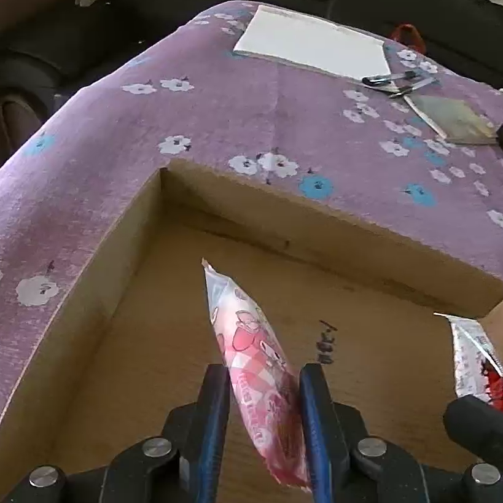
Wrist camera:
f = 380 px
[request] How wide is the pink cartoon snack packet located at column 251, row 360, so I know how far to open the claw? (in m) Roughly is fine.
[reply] About 0.02 m
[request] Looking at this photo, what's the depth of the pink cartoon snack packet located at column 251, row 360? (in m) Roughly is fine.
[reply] About 0.11 m
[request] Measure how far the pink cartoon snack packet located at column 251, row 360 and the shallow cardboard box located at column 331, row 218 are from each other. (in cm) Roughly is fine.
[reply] About 9 cm
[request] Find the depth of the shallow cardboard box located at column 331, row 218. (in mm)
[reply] About 176 mm
